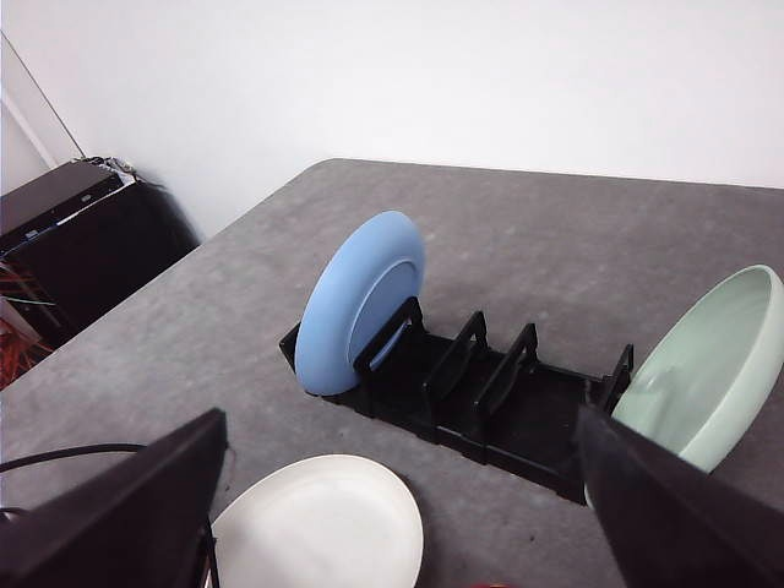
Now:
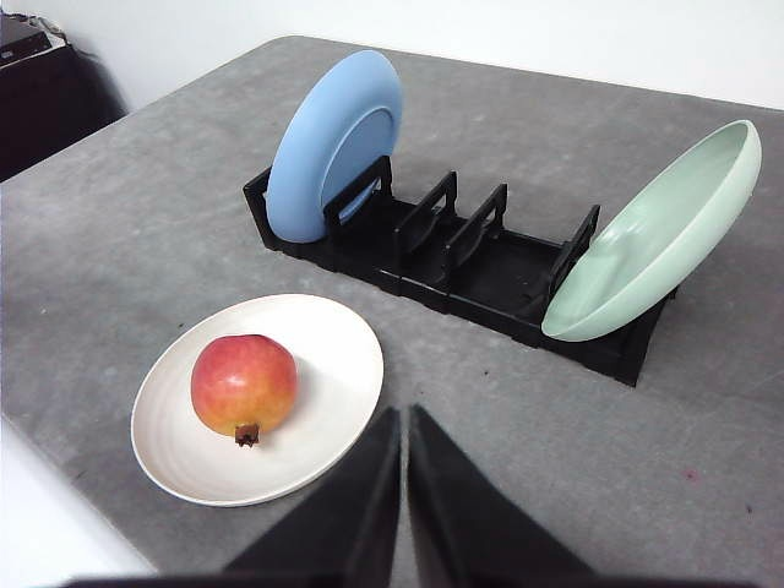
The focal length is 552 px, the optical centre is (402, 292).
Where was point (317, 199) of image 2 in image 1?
[345, 356]
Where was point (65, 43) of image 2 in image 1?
[135, 180]
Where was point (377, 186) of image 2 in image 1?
[408, 324]
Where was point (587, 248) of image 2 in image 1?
[627, 385]
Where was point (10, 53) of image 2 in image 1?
[89, 196]
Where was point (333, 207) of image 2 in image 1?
[363, 359]
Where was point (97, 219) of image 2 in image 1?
[155, 372]
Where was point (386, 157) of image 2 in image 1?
[414, 297]
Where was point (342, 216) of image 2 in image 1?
[373, 363]
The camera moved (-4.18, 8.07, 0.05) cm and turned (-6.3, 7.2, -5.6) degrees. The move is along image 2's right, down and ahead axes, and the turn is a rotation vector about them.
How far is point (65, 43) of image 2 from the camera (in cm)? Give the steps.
Match in image 1: (135, 180)
Lens distortion: small
With the camera's turn undone = (135, 180) rotated by (6.3, -7.2, 5.6) degrees = (50, 72)
Parallax in y = 72 − 43 = 29 px
Pixels from centre = 72 − 292 = -220 px
Depth = (focal length × move down − pixels from centre × move ahead) ÷ parallax = (552 × 8.07 − (-220) × 0.05) ÷ 29 = (4454.64 − (-11)) ÷ 29 = 4465.64 ÷ 29 = 154.0 cm
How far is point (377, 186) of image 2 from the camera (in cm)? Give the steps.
Match in image 1: (408, 324)
Lens distortion: small
With the camera's turn undone = (408, 324) rotated by (6.3, -7.2, 5.6) degrees = (338, 260)
Parallax in y = 260 − 186 = 74 px
Pixels from centre = 260 − 292 = -32 px
Depth = (focal length × move down − pixels from centre × move ahead) ÷ parallax = (552 × 8.07 − (-32) × 0.05) ÷ 74 = (4454.64 − (-1.6)) ÷ 74 = 4456.24 ÷ 74 = 60.2 cm
